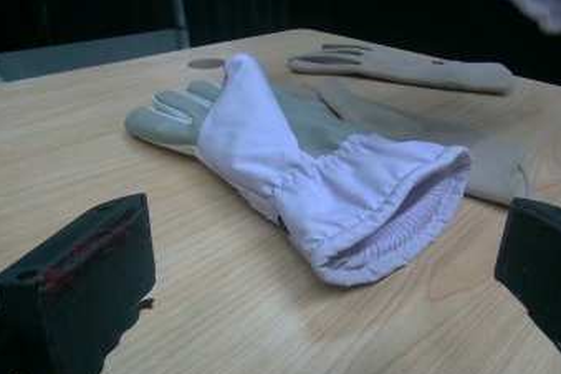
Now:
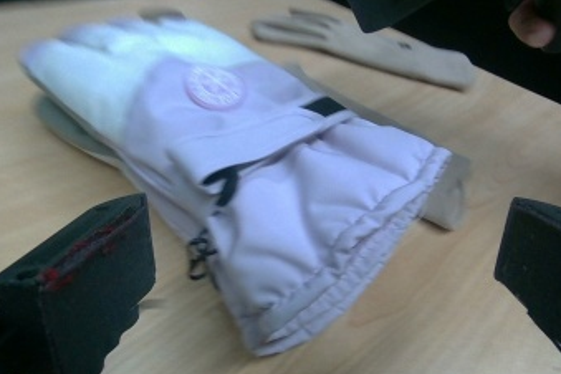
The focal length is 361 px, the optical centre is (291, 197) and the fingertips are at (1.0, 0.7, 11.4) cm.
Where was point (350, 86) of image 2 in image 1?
[390, 100]
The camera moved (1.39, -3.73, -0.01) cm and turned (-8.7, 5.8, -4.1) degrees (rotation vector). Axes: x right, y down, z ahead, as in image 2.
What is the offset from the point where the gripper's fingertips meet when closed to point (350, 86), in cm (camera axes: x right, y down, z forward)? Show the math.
Match in image 1: (390, 100)
Lens distortion: small
With the camera's turn undone = (390, 100) rotated by (8.7, -5.8, 4.1) degrees = (365, 48)
Shift in y = 48 − 86 = -38 px
Pixels from centre = 48 − 197 = -149 px
Depth = (focal length × move down − pixels from centre × move ahead) ÷ shift = (361 × (-3.73) − (-149) × (-0.01)) ÷ (-38) = (-1346.53 − 1.49) ÷ (-38) = -1348.02 ÷ (-38) = 35.5 cm
Right of the camera = (x − centre x) × depth ÷ focal length = (350 − 291) × 35.5 ÷ 361 = 5.8 cm
Down from the camera = (y − centre y) × depth ÷ focal length = (86 − 197) × 35.5 ÷ 361 = -10.9 cm
Offset = (right, down, depth) − fingertips = (5.8, -10.9, 35.5) − (1.0, 0.7, 11.4) = (4.8, -11.6, 24.1) cm
If I closed now, would that point be between the fingertips? no
